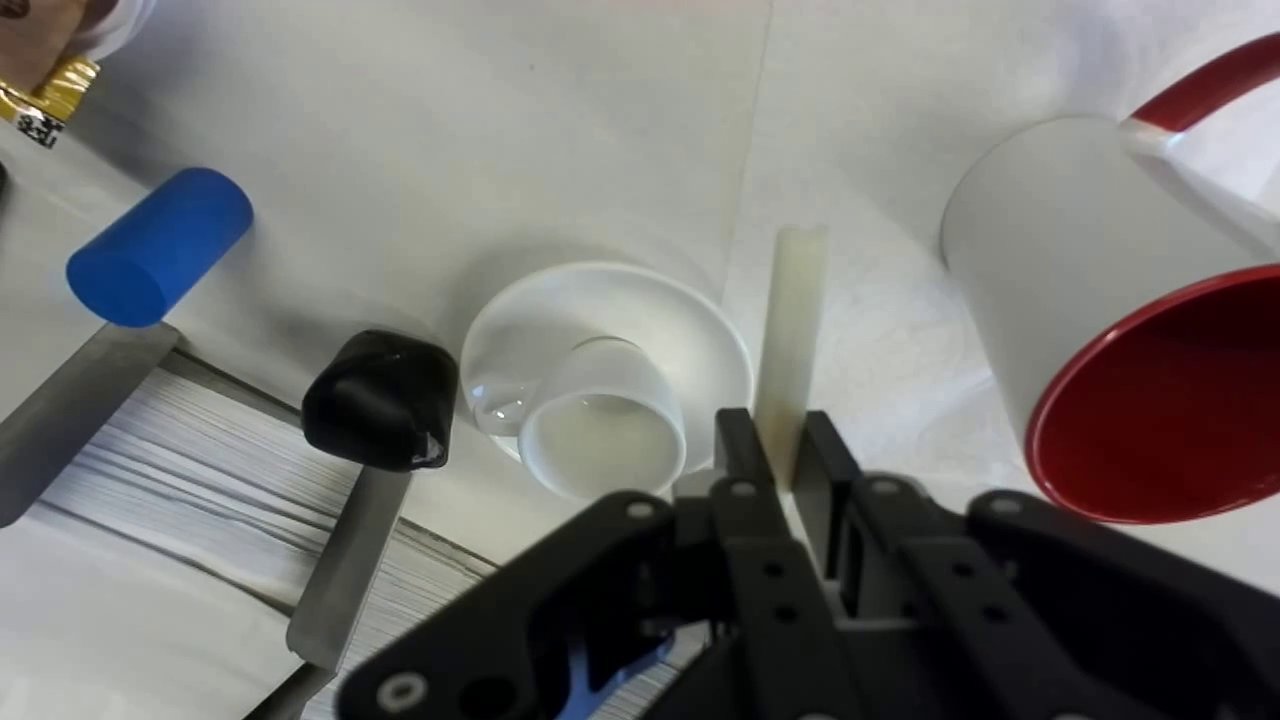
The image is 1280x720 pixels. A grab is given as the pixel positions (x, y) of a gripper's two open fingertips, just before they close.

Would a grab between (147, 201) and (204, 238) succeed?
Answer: No

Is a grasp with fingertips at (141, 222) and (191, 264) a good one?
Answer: No

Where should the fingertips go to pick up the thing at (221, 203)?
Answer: [[96, 186], [231, 296]]

